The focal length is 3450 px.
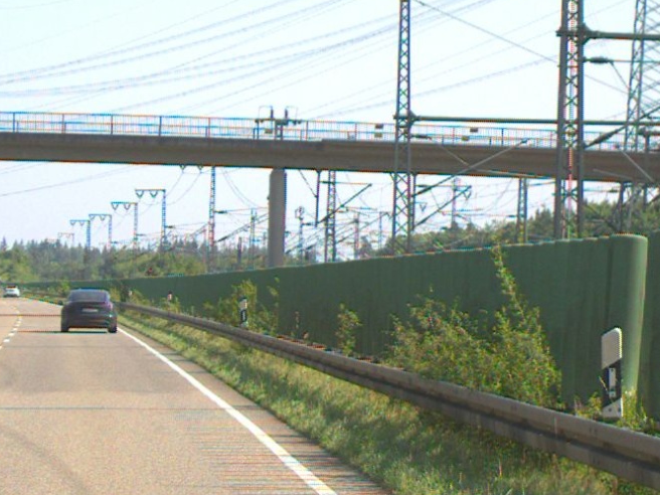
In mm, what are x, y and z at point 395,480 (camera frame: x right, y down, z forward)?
(523, 1831, 27335)

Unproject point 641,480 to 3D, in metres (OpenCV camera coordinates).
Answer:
(2.03, 1.51, 22.59)

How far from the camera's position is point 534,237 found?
2666 cm

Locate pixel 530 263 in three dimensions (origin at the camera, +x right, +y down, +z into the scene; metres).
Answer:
(1.74, 0.13, 30.03)

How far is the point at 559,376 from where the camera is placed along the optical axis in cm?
2597

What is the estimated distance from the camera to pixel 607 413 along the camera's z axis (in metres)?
25.6

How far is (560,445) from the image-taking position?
2517 cm

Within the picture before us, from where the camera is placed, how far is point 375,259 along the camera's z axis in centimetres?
4681

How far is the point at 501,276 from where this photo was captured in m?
31.8

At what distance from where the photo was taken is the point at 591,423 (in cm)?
2326

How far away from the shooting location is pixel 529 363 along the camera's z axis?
91.6 feet

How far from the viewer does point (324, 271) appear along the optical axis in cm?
5840
